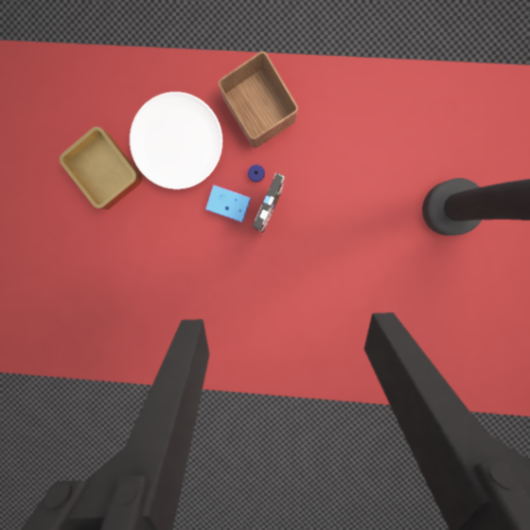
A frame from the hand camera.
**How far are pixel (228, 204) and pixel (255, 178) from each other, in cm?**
6.2 centimetres

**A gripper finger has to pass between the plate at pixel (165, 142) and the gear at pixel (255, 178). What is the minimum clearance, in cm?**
5.0 centimetres

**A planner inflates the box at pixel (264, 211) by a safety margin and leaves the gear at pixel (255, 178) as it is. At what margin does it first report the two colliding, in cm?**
2.6 centimetres

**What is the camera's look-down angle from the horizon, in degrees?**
85°

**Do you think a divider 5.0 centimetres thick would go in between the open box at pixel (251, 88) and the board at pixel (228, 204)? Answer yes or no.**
yes

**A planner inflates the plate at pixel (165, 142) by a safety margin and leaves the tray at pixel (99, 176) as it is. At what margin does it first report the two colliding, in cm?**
0.7 centimetres

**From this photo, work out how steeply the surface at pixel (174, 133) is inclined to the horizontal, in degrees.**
0°

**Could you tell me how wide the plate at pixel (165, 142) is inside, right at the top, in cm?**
14.6 centimetres

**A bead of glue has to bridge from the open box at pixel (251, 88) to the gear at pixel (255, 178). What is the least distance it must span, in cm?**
2.8 centimetres

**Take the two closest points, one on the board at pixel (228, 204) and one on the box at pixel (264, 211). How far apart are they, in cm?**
2.7 centimetres

